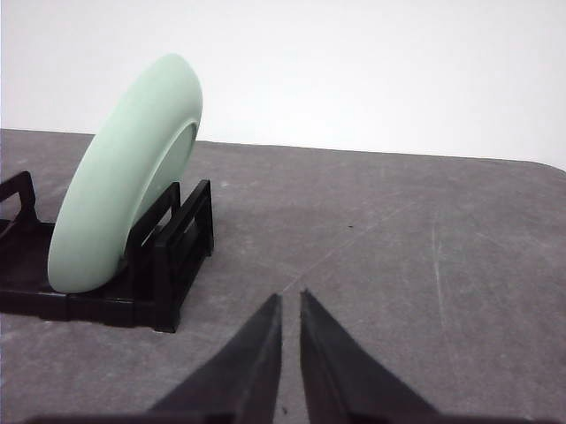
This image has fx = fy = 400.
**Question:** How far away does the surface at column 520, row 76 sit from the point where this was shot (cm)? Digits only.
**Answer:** 65.6

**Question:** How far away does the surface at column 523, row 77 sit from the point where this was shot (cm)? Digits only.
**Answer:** 65.7

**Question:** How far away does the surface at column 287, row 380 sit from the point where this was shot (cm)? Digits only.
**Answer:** 26.8

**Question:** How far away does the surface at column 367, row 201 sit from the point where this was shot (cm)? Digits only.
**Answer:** 52.4

